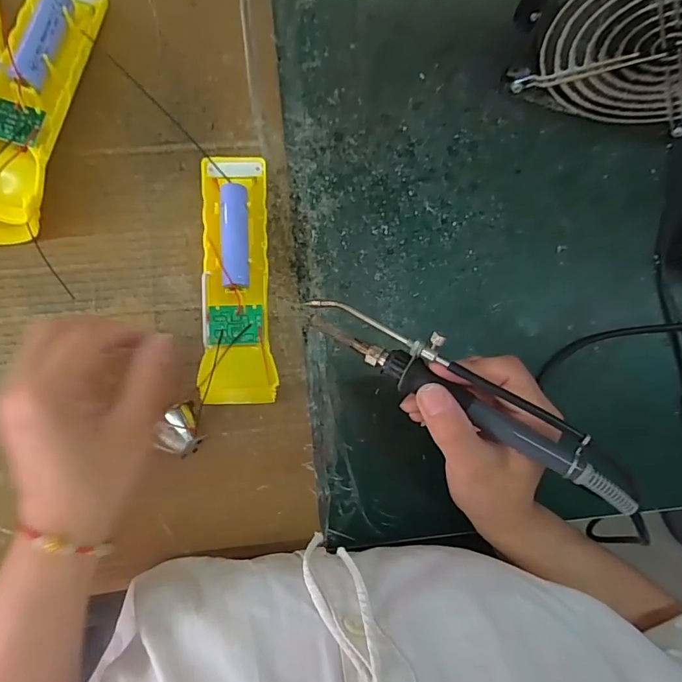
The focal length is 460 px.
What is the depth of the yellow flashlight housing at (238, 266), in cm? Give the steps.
Opposite edges: (238, 157), (237, 405)
Physical span ≈ 16.4 cm
Span in pixels = √((238 − 237)² + (405 − 157)²) = 248 px
Depth = focal length × physical span ÷ span in pixels = 460 × 16.4 ÷ 248 = 30.4 cm
